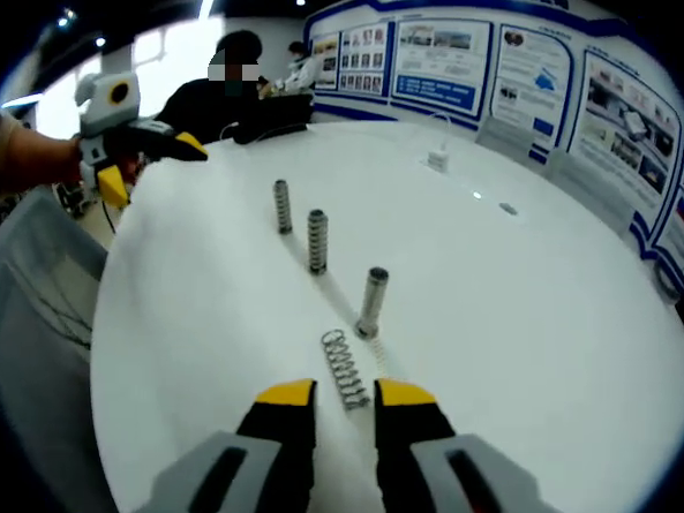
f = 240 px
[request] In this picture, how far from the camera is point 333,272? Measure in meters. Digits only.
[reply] 0.21
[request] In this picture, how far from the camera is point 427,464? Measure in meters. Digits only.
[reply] 0.04
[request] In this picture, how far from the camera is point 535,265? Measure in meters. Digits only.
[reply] 0.23
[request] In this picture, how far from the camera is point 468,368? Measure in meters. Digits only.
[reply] 0.14
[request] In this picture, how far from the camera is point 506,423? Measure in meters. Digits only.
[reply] 0.10
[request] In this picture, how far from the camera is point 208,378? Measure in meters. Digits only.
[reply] 0.13
